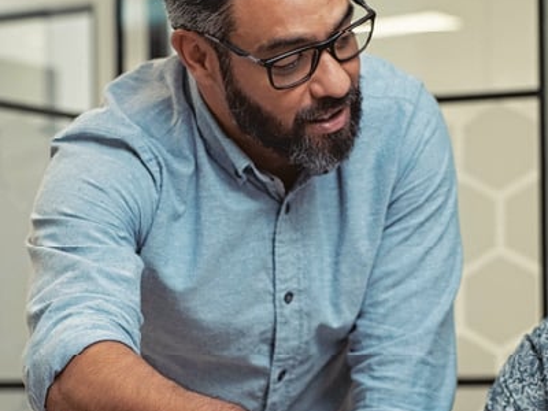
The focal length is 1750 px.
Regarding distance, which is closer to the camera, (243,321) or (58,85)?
(243,321)

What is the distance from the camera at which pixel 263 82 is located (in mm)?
1990

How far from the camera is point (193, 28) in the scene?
2036 mm

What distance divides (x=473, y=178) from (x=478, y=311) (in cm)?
34

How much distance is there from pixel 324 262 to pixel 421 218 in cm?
14

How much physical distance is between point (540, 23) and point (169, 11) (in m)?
2.35

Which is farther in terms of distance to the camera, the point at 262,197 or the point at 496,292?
the point at 496,292

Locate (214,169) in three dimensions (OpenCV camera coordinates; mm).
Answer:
(-72, -44, 2143)

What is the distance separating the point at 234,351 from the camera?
2.12m

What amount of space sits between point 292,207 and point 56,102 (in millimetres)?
2617

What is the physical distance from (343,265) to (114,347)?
0.40 meters

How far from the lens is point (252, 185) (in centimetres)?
214

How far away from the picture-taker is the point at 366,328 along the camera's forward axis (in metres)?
2.10

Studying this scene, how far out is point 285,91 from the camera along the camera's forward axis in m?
1.98

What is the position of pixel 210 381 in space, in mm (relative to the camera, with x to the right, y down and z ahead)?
(-78, 216, 2148)

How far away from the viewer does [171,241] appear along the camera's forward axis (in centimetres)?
212

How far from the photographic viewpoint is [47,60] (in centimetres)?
467

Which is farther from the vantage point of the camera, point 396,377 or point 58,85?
point 58,85

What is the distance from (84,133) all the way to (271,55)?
0.98ft

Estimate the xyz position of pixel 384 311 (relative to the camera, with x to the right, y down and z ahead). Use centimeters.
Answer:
(13, 13, 210)

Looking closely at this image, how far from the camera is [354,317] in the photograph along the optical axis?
211 cm
